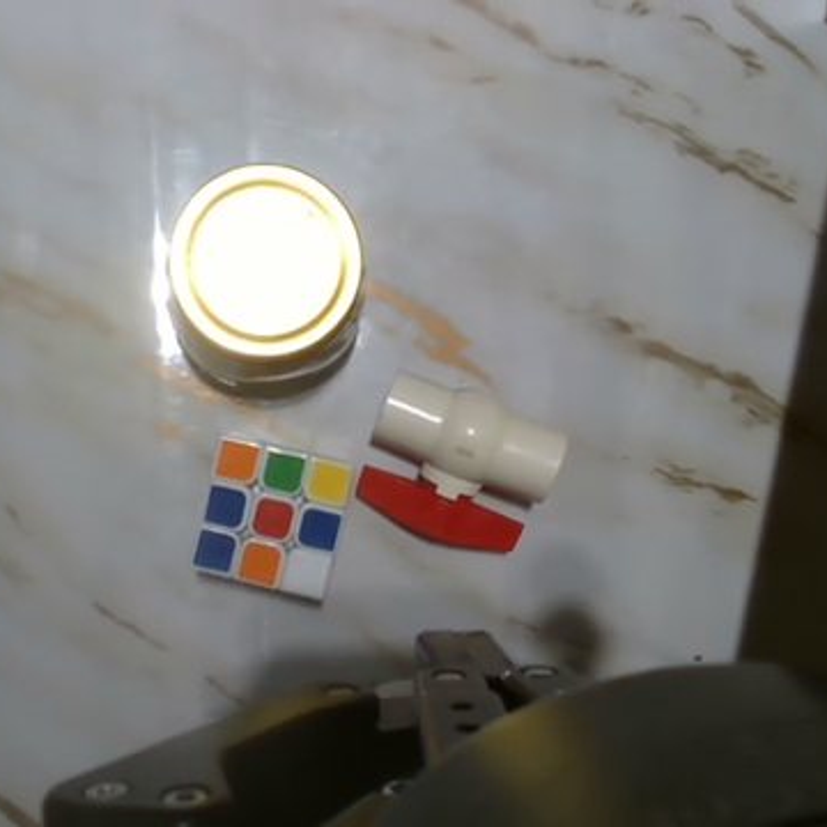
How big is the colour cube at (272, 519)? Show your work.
Actual span: about 5.4 cm
Edge pixels: (257, 584), (289, 450)
Span in the image = sqrt((289 - 257)^2 + (584 - 450)^2) = 138 px
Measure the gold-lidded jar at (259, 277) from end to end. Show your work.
Actual span: about 6.9 cm
Edge pixels: (171, 277), (361, 277)
Span in the image = 361 - 171 = 190 px
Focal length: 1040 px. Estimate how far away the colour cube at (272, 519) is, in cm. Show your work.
Depth = focal length * actual span / span in the image = 1040 * 5.4 / 138 = 40.7 cm
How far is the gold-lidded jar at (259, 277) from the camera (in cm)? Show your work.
Depth = focal length * actual span / span in the image = 1040 * 6.9 / 190 = 37.8 cm
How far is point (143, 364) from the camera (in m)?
0.459
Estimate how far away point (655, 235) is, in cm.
46.5
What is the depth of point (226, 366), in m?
0.409
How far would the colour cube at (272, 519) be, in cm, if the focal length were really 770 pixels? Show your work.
Depth = focal length * actual span / span in the image = 770 * 5.4 / 138 = 30.1 cm
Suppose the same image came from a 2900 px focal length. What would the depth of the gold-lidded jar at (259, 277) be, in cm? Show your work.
Depth = focal length * actual span / span in the image = 2900 * 6.9 / 190 = 105.3 cm
